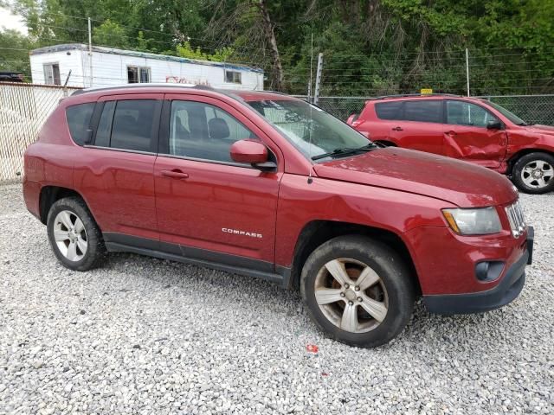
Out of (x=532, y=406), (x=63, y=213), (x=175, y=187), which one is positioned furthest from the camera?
(x=63, y=213)

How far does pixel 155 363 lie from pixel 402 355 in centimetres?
163

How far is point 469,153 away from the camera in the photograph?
8.49m

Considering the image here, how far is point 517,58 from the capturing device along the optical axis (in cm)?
1714

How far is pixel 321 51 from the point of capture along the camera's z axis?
68.0 ft

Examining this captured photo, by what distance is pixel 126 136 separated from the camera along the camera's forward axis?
4.12 m

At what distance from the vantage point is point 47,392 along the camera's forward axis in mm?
2734

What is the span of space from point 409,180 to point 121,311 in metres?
2.45

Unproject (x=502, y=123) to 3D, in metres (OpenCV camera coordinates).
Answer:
(3.98, -1.49, 8.27)

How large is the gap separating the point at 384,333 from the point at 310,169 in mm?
1205

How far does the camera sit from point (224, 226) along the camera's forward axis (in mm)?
3545

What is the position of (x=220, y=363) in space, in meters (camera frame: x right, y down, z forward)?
(-0.37, 1.01, 3.03)

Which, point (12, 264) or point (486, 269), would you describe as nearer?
point (486, 269)

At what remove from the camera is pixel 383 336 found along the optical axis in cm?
308

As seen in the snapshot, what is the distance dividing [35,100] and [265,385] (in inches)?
343

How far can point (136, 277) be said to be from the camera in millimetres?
4480

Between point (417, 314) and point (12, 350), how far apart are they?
295 centimetres

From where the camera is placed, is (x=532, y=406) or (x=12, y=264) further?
(x=12, y=264)

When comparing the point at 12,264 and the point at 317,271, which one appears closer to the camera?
the point at 317,271

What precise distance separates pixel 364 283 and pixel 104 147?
2635mm

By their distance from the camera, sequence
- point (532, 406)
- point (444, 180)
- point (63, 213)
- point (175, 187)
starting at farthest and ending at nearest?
point (63, 213), point (175, 187), point (444, 180), point (532, 406)

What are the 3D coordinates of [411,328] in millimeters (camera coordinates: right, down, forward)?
(1000, 897, 3477)

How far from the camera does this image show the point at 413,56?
19.5 m
